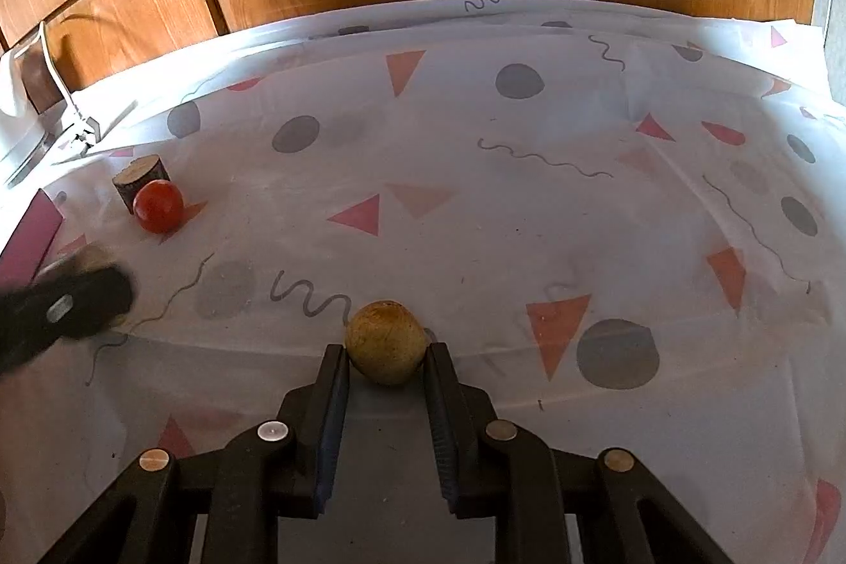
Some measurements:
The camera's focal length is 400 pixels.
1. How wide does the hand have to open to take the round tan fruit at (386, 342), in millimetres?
26
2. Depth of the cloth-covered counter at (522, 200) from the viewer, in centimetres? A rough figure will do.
17
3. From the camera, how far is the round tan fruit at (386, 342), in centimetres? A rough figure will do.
11
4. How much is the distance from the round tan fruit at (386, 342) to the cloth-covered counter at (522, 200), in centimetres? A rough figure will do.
9
